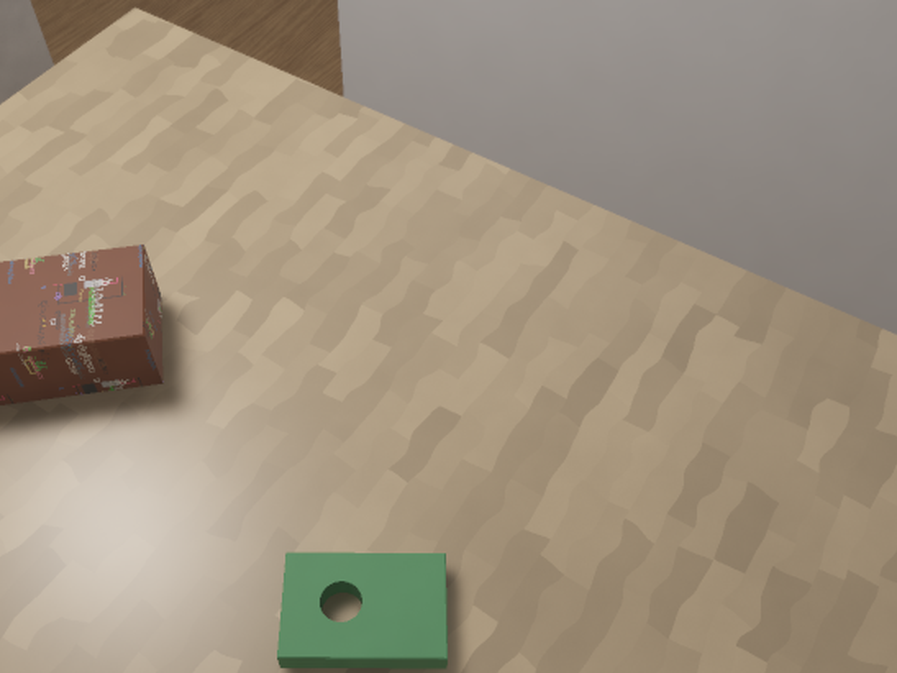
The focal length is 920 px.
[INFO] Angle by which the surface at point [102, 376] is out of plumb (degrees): 0
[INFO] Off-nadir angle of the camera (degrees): 38
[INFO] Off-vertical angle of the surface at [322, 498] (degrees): 90
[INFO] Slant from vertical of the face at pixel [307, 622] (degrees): 90
